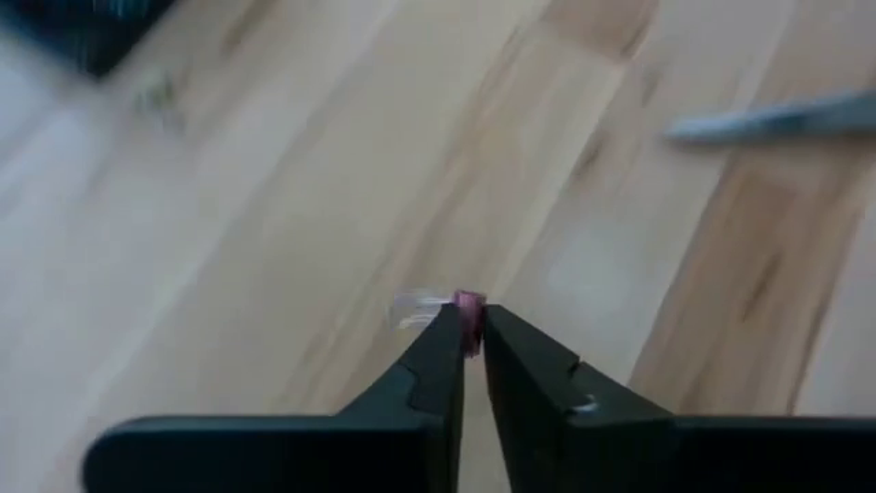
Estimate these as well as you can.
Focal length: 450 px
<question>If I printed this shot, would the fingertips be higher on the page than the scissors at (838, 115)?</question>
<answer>no</answer>
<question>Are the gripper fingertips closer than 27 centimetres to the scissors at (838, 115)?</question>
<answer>yes</answer>
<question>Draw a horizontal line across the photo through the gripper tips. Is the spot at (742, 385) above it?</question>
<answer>no</answer>
